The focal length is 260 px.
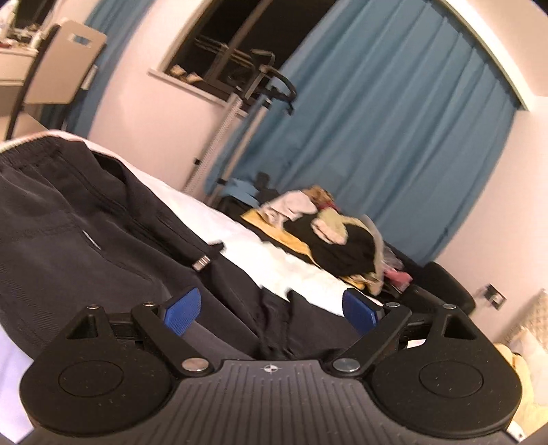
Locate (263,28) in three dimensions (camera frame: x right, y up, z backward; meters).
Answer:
(-0.042, 1.235, -1.234)

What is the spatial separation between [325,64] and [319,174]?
651 millimetres

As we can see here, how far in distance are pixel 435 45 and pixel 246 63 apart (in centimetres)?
127.3

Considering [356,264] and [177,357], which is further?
[356,264]

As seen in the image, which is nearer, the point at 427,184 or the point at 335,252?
the point at 335,252

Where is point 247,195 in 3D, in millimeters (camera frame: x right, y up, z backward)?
(-118, 168, -1278)

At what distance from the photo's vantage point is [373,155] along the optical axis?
1434mm

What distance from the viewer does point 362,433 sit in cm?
3.9

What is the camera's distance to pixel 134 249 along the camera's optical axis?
0.25 m

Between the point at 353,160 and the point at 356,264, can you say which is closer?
the point at 356,264

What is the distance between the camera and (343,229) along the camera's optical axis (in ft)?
3.79

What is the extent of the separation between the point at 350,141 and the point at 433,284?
1.13 m

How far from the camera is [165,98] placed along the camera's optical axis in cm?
129.1

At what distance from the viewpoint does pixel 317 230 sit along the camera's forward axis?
112.1 centimetres

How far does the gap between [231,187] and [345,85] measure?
864mm

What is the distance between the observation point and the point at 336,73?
4.028ft

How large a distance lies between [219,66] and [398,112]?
1.12m

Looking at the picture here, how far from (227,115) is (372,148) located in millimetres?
866

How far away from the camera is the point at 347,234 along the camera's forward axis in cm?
116.7

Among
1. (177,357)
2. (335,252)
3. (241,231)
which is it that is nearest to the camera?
(177,357)

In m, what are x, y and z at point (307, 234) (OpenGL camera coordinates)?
(0.160, -0.025, -1.121)

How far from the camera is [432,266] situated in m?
1.62

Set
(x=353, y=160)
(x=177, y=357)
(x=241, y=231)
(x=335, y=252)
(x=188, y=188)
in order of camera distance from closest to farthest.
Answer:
(x=177, y=357), (x=241, y=231), (x=335, y=252), (x=188, y=188), (x=353, y=160)
